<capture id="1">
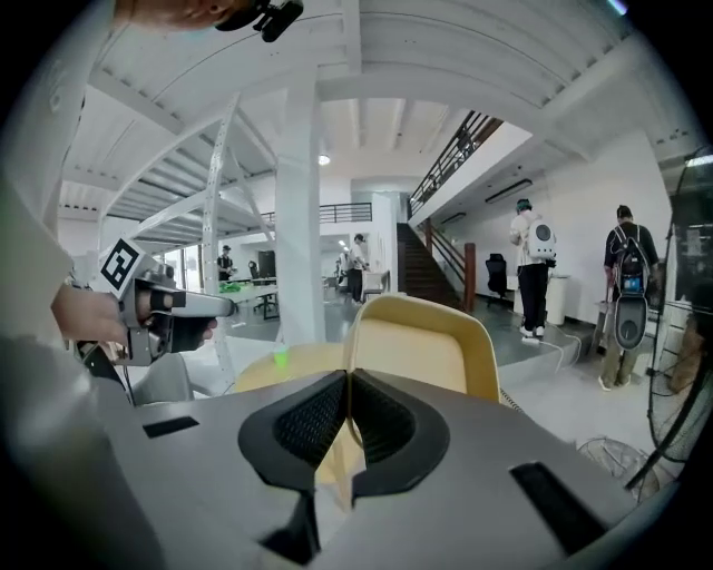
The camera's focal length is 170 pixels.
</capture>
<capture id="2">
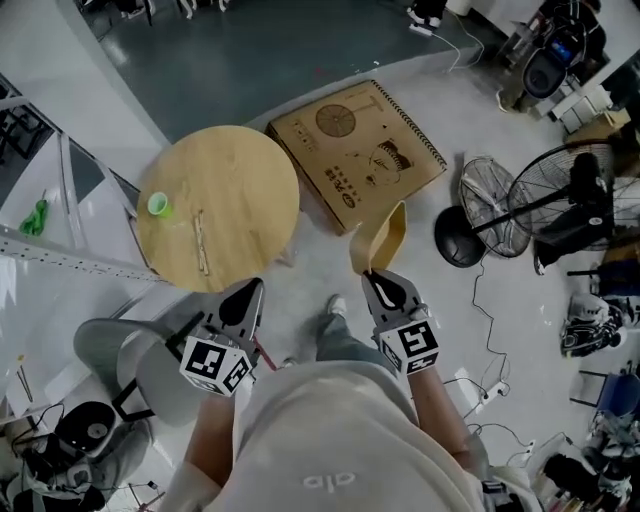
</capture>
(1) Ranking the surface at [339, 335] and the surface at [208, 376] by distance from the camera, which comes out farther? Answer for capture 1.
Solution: surface at [339, 335]
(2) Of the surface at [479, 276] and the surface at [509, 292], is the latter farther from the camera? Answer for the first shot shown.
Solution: No
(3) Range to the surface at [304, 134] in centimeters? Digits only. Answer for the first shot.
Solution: 87
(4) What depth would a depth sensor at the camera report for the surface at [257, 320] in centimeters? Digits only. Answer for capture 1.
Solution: 296
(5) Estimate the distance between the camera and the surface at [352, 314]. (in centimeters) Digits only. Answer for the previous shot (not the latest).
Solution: 327
